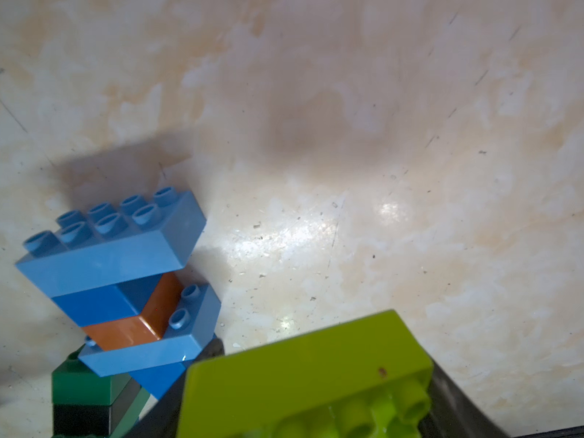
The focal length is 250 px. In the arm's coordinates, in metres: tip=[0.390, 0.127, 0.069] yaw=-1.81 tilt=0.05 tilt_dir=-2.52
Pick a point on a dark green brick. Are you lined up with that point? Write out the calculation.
Dark green brick: at (80, 387)
Going straight down, the gripper lands at: (308, 254)
Gap right in the image ≈ -0.133 m
Gap up in the image ≈ -0.063 m
Image right, in the arm's axes = (cos(yaw), sin(yaw)) = (cos(-1.81), sin(-1.81)) = (-0.237, -0.972)
Image up, in the arm's axes = (-sin(yaw), cos(yaw)) = (0.972, -0.237)
Move = gap right × image right + gap up × image up = -0.133 × (-0.237, -0.972) + (-0.063) × (0.972, -0.237) = (-0.030, 0.144) m
New position = tip + move = (0.390, 0.127) + (-0.030, 0.144) = (0.360, 0.271) m
Distance to move = √((-0.030)² + 0.144²) = 0.147 m
Lined up (within 0.02 m)? 0.147 ≥ 0.02, so no
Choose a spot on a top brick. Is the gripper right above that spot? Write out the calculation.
Top brick: at (104, 248)
Going straight down, the gripper lands at: (308, 254)
Gap right in the image ≈ -0.081 m
Gap up in the image ≈ 0.032 m
Image right, in the arm's axes = (cos(yaw), sin(yaw)) = (cos(-1.81), sin(-1.81)) = (-0.237, -0.972)
Image up, in the arm's axes = (-sin(yaw), cos(yaw)) = (0.972, -0.237)
Move = gap right × image right + gap up × image up = -0.081 × (-0.237, -0.972) + 0.032 × (0.972, -0.237) = (0.050, 0.071) m
New position = tip + move = (0.390, 0.127) + (0.050, 0.071) = (0.440, 0.198) m
Distance to move = √(0.050² + 0.071²) = 0.087 m
Lined up (within 0.02 m)? 0.087 ≥ 0.02, so no
